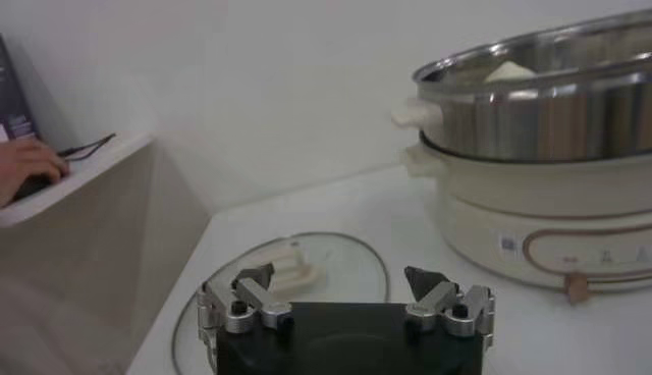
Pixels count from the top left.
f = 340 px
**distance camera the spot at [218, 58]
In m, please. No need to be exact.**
The spot at [218, 58] sits about 0.64 m away.

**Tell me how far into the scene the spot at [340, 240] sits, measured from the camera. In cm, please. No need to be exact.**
52 cm or so.

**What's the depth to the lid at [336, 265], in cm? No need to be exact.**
Depth: 47 cm.

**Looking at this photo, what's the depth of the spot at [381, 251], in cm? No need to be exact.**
Estimated at 48 cm.

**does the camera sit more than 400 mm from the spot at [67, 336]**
yes

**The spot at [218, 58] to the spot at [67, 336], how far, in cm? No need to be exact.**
I get 86 cm.

